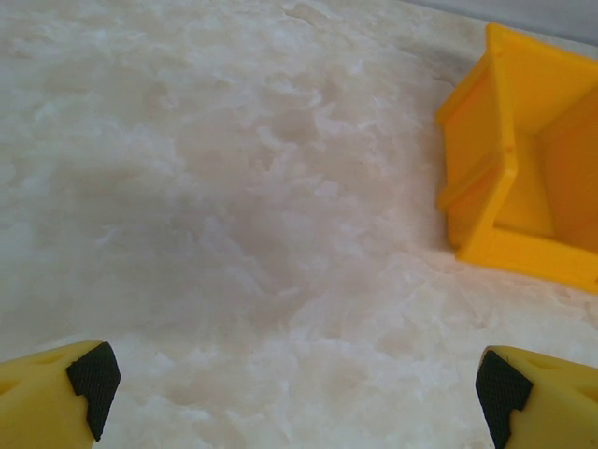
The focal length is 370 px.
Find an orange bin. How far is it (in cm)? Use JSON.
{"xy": [518, 200], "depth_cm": 31.3}
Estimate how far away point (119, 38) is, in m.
0.294
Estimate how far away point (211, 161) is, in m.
0.265
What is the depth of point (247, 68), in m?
0.311
